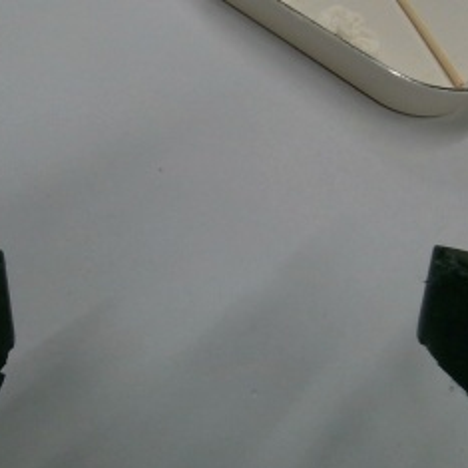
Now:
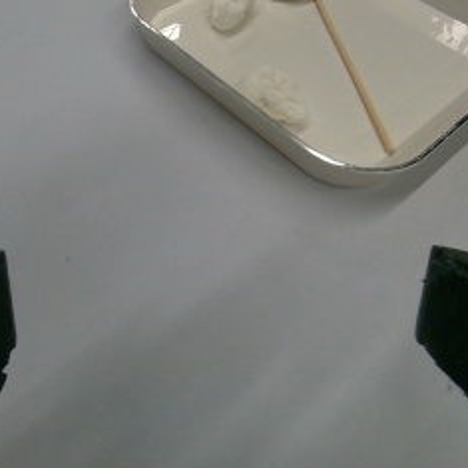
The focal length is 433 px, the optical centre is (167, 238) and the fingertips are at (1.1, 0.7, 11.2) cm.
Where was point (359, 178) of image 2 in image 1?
[436, 99]
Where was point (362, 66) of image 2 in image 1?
[422, 14]
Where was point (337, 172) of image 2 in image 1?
[417, 93]
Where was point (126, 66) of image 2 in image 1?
[195, 14]
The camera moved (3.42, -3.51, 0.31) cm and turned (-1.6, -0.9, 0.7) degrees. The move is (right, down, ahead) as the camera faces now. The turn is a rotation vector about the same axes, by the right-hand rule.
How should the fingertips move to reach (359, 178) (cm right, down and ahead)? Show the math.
Match in image 1: (436, 99)
Lens distortion: small
Corrected for the turn = (436, 99) rotated by (1.6, 0.9, -0.7) degrees = (446, 81)
Disparity in y = 81 - 178 = -97 px
Pixels from centre = 81 - 238 = -157 px
Depth = (focal length * move down - pixels from centre * move ahead) / disparity = (433 * (-3.51) - (-157) * 0.31) / (-97) = (-1519.83 - (-48.67)) / (-97) = -1471.16 / (-97) = 15.2 cm
Right of the camera = (x - centre x) * depth / focal length = (359 - 167) * 15.2 / 433 = 6.7 cm
Down from the camera = (y - centre y) * depth / focal length = (178 - 238) * 15.2 / 433 = -2.1 cm
Offset = (right, down, depth) - fingertips = (6.7, -2.1, 15.2) - (1.1, 0.7, 11.2) = (5.6, -2.8, 4.0) cm
Would the fingertips close on that exact spot? no
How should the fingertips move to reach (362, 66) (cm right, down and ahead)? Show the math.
Match in image 1: (422, 14)
Lens distortion: small
Corrected for the turn = (422, 14) rotated by (1.6, 0.9, -0.7) degrees = (432, -7)
Disparity in y = -7 - 66 = -73 px
Pixels from centre = -7 - 238 = -245 px
Depth = (focal length * move down - pixels from centre * move ahead) / disparity = (433 * (-3.51) - (-245) * 0.31) / (-73) = (-1519.83 - (-75.95)) / (-73) = -1443.88 / (-73) = 19.8 cm
Right of the camera = (x - centre x) * depth / focal length = (362 - 167) * 19.8 / 433 = 8.9 cm
Down from the camera = (y - centre y) * depth / focal length = (66 - 238) * 19.8 / 433 = -7.9 cm
Offset = (right, down, depth) - fingertips = (8.9, -7.9, 19.8) - (1.1, 0.7, 11.2) = (7.8, -8.6, 8.6) cm
Would the fingertips close on that exact spot? no
